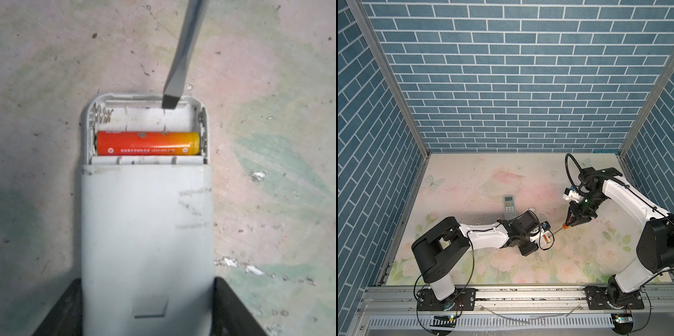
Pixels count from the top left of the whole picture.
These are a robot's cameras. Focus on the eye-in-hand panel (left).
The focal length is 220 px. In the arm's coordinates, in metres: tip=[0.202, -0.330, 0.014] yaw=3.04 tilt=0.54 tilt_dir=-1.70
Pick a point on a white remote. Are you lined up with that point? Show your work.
White remote: at (147, 218)
Spot straight below the gripper: (144, 288)
Offset right in the image ≈ 0.001 m
Offset up in the image ≈ 0.029 m
Image right, in the arm's axes = (cos(yaw), sin(yaw)) = (cos(3.04), sin(3.04)) = (-0.995, 0.101)
Image up, in the arm's axes = (-sin(yaw), cos(yaw)) = (-0.101, -0.995)
Move = offset right × image right + offset up × image up = 0.001 × (-0.995, 0.101) + 0.029 × (-0.101, -0.995) = (-0.004, -0.029) m
New position = tip + move = (0.202, -0.330) + (-0.004, -0.029) = (0.198, -0.359) m
Length of the move = √((-0.004)² + (-0.029)²) = 0.029 m
Lined up (within 0.02 m)? 0.029 ≥ 0.02, so no
